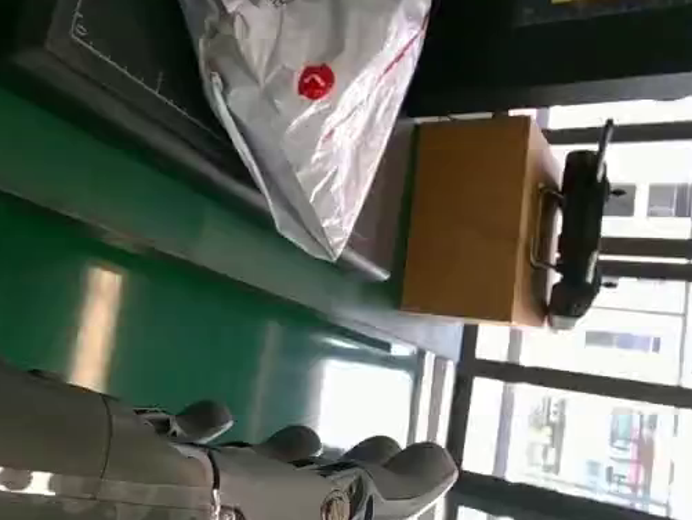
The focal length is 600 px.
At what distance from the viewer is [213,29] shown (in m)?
0.28

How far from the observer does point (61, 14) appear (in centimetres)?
23.3

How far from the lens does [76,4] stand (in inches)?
9.39

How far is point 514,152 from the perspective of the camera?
62.9cm

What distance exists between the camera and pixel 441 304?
639mm

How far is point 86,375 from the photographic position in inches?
13.22

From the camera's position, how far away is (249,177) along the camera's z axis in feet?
1.14

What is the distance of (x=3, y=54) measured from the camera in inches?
9.00
